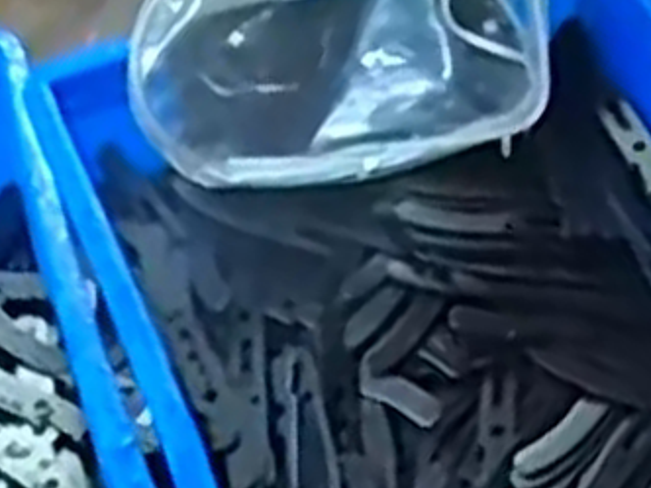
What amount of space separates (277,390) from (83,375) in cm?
9.1

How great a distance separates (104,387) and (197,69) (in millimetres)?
162

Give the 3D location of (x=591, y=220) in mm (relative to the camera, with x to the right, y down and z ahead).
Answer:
(126, -11, 655)

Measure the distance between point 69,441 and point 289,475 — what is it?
100mm

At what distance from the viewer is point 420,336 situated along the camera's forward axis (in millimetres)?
645

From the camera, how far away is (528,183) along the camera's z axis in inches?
26.41

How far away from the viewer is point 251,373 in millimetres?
616

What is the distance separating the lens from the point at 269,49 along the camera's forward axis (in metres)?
0.64

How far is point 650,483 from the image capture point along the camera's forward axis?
60.5 centimetres

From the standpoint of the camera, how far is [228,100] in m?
0.63

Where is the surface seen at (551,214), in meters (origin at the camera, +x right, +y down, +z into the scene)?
(0.108, -0.014, 0.660)

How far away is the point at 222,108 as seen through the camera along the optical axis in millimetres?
634

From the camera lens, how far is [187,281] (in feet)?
2.15

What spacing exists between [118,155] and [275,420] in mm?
183

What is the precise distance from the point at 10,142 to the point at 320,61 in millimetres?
193

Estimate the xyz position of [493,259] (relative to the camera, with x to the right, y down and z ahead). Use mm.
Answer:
(80, 7, 657)

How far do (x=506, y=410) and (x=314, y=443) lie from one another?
9.4 cm

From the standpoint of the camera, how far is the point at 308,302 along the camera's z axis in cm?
65.1
